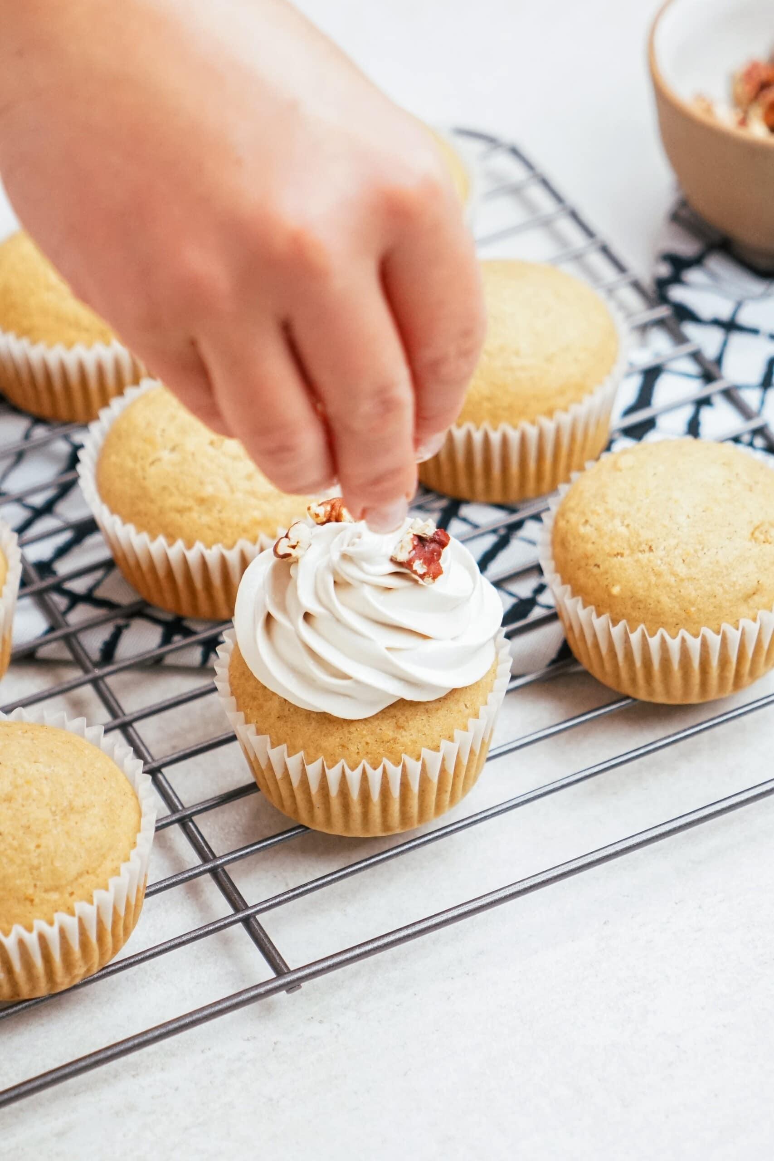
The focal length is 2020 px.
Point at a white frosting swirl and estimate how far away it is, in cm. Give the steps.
Pixel: (364, 622)
Edge pixels: (235, 620), (497, 627)
Size in the image = sqrt((497 - 235)^2 + (627 - 620)^2) = 262 px
Physical size ≈ 6.0 cm
Distance = focal length * physical size / size in the image = 2020 * 6.0 / 262 = 46.3 cm
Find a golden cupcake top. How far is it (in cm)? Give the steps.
Pixel: (187, 479)
Edge pixels: (106, 436), (284, 527)
Size in the image = sqrt((284 - 106)^2 + (527 - 436)^2) = 200 px
Physical size ≈ 5.2 cm
Distance = focal length * physical size / size in the image = 2020 * 5.2 / 200 = 52.5 cm
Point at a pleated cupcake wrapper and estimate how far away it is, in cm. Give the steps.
Pixel: (366, 782)
Edge pixels: (252, 770), (482, 765)
Size in the image = sqrt((482 - 252)^2 + (770 - 765)^2) = 230 px
Physical size ≈ 5.3 cm
Distance = focal length * physical size / size in the image = 2020 * 5.3 / 230 = 46.5 cm
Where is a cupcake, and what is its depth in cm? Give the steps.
Pixel: (364, 672)
Edge pixels: (339, 500), (364, 832)
Size in the image = sqrt((364 - 339)^2 + (832 - 500)^2) = 333 px
Physical size ≈ 7.6 cm
Distance = focal length * physical size / size in the image = 2020 * 7.6 / 333 = 46.1 cm
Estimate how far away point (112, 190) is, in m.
0.315
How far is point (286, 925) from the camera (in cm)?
46.9
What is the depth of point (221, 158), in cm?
31.0
